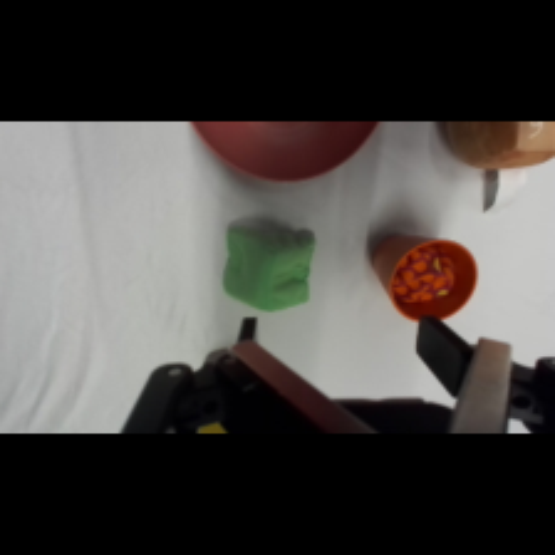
Input: If the orange cup at (424, 276) is handed over to where the green triangle at (268, 261) sits, which way does it travel in the image, left or right?
a) left
b) right
Output: a
Input: Reading this photo left to right like a line of text, which comes first, the orange cup at (424, 276) or the green triangle at (268, 261)?
a) the green triangle
b) the orange cup
Output: a
